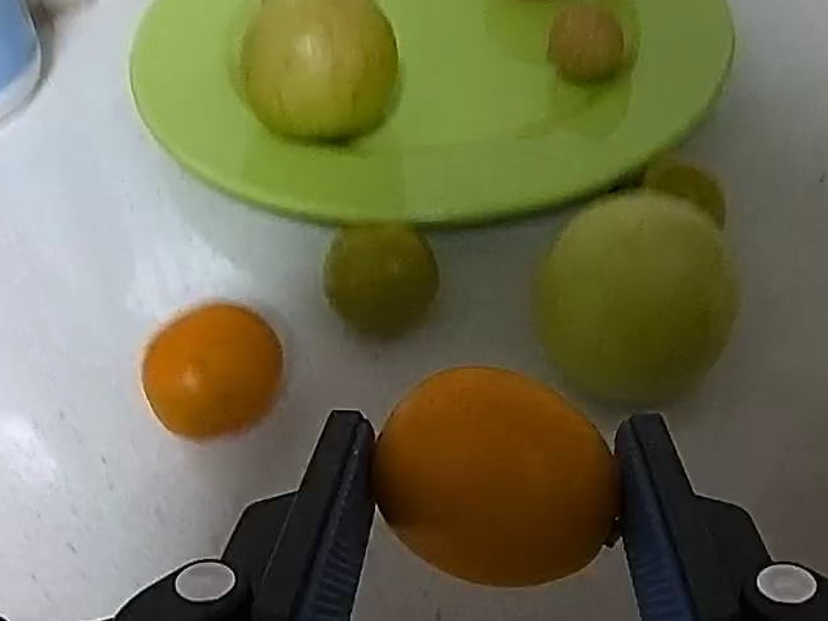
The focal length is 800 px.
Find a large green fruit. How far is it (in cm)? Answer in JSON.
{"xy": [635, 295], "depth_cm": 17.1}
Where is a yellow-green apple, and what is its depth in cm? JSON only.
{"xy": [317, 60], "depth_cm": 22.1}
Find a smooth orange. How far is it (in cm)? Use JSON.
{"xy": [496, 478], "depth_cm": 10.3}
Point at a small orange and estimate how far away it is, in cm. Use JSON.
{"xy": [212, 371], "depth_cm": 17.1}
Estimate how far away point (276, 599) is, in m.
0.077
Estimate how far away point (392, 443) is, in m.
0.110
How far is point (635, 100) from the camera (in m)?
0.252
